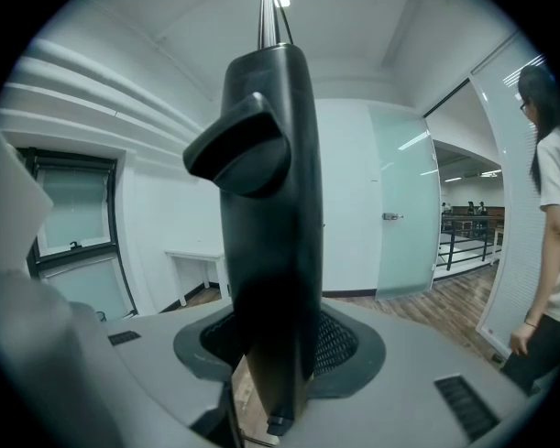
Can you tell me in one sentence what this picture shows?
A fisheye view of a white room with a tall black device part in the foreground, a window on the left, an open doorway with a frosted glass panel on the right, and a person in a white top at the right edge.

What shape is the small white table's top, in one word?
Rectangular

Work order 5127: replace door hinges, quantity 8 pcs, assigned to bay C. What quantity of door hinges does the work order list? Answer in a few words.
8 pcs

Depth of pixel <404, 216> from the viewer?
1.24 metres

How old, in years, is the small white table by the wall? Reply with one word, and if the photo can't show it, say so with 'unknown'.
Unknown

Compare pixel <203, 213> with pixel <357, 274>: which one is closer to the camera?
pixel <357, 274>

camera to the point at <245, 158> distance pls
0.06 metres

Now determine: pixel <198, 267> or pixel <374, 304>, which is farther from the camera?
pixel <198, 267>

